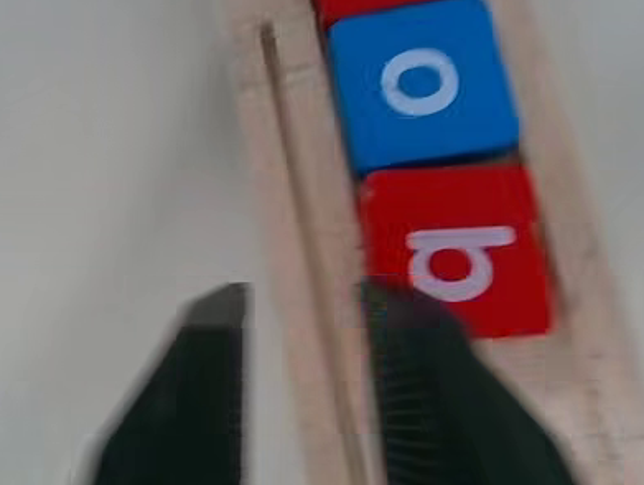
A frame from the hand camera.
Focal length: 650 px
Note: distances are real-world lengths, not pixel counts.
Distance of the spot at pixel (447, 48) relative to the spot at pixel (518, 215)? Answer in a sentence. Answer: The straight-line distance between the spot at pixel (518, 215) and the spot at pixel (447, 48) is 3.2 centimeters.
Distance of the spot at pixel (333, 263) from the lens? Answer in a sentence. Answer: In camera coordinates, the spot at pixel (333, 263) has a depth of 11.9 centimeters.
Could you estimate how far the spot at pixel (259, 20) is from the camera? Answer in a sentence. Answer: The photo places the spot at pixel (259, 20) at a depth of 13.0 centimeters.
